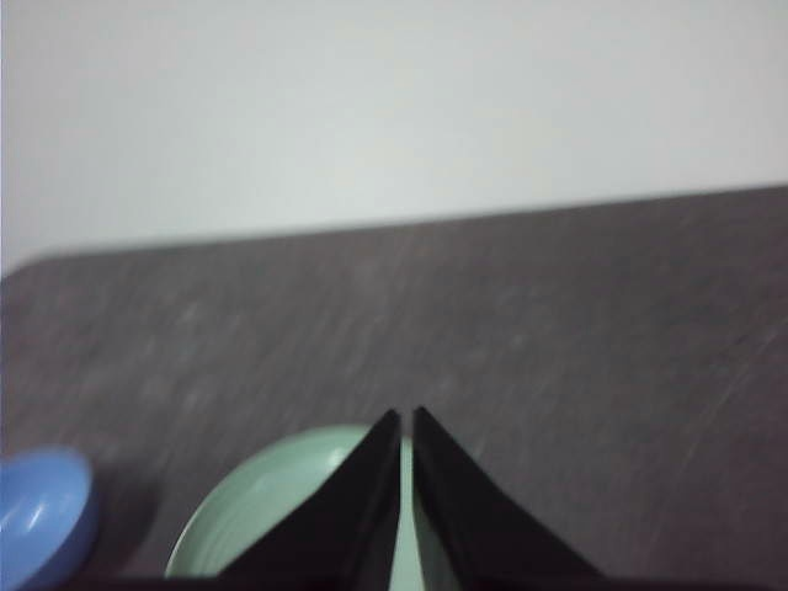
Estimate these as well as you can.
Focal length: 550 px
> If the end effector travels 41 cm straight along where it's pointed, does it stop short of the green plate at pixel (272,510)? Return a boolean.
false
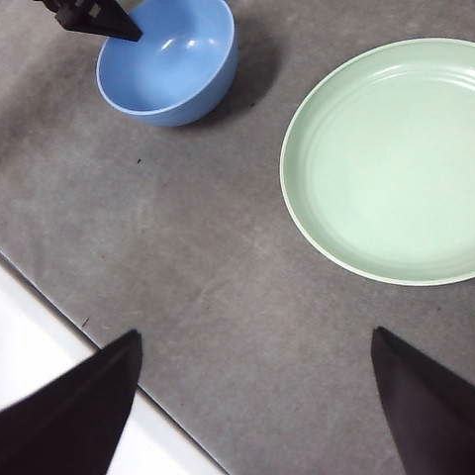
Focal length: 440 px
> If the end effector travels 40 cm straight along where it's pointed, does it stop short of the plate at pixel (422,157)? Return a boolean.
false
